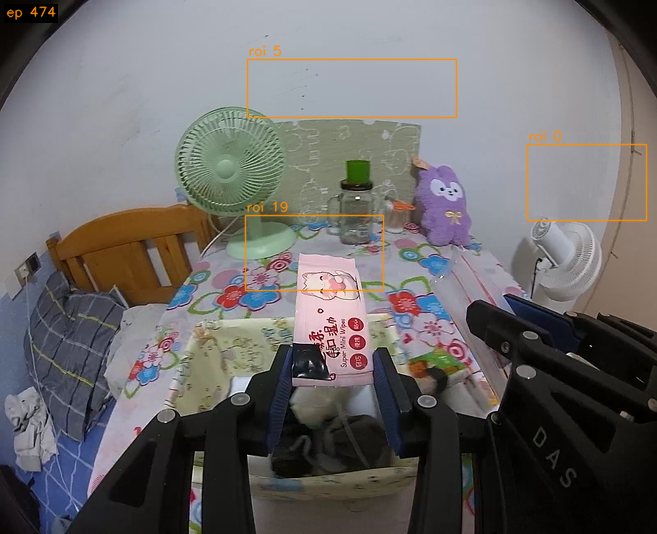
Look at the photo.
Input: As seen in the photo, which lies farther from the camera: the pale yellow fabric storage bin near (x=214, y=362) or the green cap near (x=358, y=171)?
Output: green cap
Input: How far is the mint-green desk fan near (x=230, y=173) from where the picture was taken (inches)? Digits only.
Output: 15.1
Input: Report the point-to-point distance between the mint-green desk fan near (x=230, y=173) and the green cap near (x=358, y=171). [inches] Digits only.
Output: 10.3
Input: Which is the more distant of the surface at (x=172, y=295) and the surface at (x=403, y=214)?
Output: surface at (x=172, y=295)
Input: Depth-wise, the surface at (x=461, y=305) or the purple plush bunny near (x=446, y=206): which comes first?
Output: surface at (x=461, y=305)
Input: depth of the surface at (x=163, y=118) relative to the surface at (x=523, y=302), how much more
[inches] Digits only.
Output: 14.1
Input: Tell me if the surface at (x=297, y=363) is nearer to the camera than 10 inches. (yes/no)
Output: yes
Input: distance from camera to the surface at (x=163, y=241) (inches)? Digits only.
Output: 26.0
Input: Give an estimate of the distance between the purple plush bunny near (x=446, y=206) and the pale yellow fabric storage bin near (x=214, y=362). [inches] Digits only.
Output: 22.6
